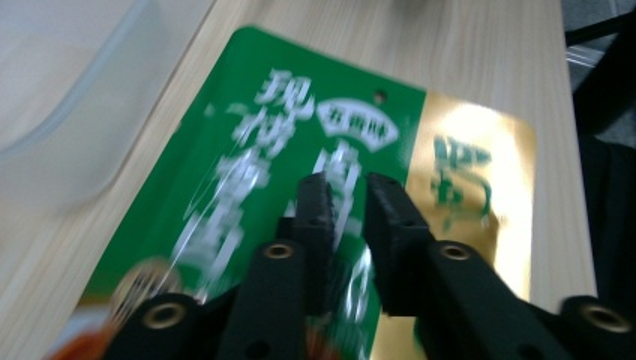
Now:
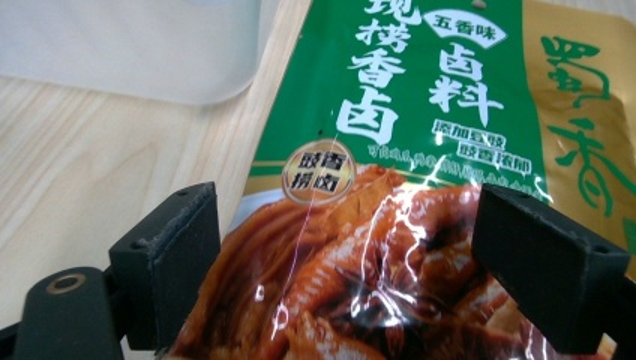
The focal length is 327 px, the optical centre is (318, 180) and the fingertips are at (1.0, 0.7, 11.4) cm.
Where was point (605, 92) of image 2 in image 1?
[484, 210]
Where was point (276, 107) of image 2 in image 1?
[129, 214]
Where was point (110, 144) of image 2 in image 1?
out of view
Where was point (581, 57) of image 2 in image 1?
[470, 165]
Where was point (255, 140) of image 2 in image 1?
[102, 248]
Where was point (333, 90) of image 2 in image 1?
[188, 199]
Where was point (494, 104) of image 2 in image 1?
[353, 222]
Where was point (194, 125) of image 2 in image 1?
[44, 227]
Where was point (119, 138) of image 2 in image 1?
out of view
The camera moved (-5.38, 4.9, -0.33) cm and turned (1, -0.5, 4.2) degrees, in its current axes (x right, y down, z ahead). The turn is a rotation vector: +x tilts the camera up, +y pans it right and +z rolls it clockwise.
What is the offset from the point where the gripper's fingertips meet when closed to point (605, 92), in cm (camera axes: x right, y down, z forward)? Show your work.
In image 1: (484, 210)
Lens distortion: small
Without the rotation = (484, 210) rotated by (-1, 0.5, -4.2) degrees = (490, 203)
Shift in x = 490 - 605 = -115 px
Pixels from centre = 490 - 318 = 172 px
Depth = (focal length * move right - pixels from centre * move ahead) / shift = (327 * (-5.38) - 172 * (-0.33)) / (-115) = (-1759.26 - (-56.76)) / (-115) = -1702.5 / (-115) = 14.8 cm
Right of the camera = (x - centre x) * depth / focal length = (605 - 318) * 14.8 / 327 = 13.0 cm
Down from the camera = (y - centre y) * depth / focal length = (92 - 180) * 14.8 / 327 = -4.0 cm
Offset = (right, down, depth) - fingertips = (13.0, -4.0, 14.8) - (1.0, 0.7, 11.4) = (12.0, -4.7, 3.4) cm
Is that point where the fingertips would close? no
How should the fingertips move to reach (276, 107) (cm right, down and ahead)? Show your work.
In image 1: (129, 214)
Lens distortion: small
Without the rotation = (129, 214) rotated by (-1, 0.5, -4.2) degrees = (136, 233)
Shift in x = 136 - 276 = -140 px
Pixels from centre = 136 - 318 = -182 px
Depth = (focal length * move right - pixels from centre * move ahead) / shift = (327 * (-5.38) - (-182) * (-0.33)) / (-140) = (-1759.26 - 60.06) / (-140) = -1819.32 / (-140) = 13.0 cm
Right of the camera = (x - centre x) * depth / focal length = (276 - 318) * 13.0 / 327 = -1.7 cm
Down from the camera = (y - centre y) * depth / focal length = (107 - 180) * 13.0 / 327 = -2.9 cm
Offset = (right, down, depth) - fingertips = (-1.7, -2.9, 13.0) - (1.0, 0.7, 11.4) = (-2.7, -3.6, 1.6) cm
Is that point where the fingertips would close? no
